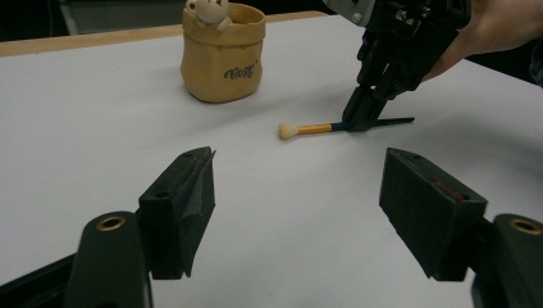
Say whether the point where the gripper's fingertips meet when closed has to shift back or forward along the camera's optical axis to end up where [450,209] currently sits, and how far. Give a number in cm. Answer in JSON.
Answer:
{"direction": "back", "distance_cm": 4.6}

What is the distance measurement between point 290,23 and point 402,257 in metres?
0.48

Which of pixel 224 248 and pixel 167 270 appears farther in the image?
pixel 224 248

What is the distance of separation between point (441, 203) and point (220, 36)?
0.22m

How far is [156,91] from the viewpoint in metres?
0.29

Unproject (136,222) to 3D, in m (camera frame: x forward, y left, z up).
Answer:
(0.067, 0.032, -0.017)

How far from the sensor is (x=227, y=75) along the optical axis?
0.866ft

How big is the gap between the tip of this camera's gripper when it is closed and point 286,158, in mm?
124

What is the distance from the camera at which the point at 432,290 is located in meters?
0.16

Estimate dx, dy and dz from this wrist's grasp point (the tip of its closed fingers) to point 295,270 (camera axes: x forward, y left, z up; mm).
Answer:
(49, -4, -61)

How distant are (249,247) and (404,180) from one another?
11.0 centimetres

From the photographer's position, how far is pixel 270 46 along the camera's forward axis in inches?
17.09

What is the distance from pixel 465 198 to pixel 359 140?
21.0cm

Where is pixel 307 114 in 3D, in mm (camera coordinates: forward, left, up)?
(295, -40, 41)

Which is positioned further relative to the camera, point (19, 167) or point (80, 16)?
point (80, 16)

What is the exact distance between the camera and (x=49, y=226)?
160mm

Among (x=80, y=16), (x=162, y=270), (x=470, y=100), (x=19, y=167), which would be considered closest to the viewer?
(x=162, y=270)

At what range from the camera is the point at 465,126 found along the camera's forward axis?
32.3 centimetres

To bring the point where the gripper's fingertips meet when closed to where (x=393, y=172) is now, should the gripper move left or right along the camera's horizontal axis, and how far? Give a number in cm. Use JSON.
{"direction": "right", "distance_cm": 3.1}

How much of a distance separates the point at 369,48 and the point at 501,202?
6.84 inches

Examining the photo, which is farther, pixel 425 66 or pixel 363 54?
pixel 363 54

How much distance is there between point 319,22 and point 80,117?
1.580 feet

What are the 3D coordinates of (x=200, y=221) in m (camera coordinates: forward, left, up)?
(0.087, 0.022, -0.021)

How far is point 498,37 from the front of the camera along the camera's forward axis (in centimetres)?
22.2

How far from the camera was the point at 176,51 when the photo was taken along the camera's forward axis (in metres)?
0.37

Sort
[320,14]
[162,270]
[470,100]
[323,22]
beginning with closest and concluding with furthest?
1. [162,270]
2. [470,100]
3. [323,22]
4. [320,14]

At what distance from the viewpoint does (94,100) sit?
26.2cm
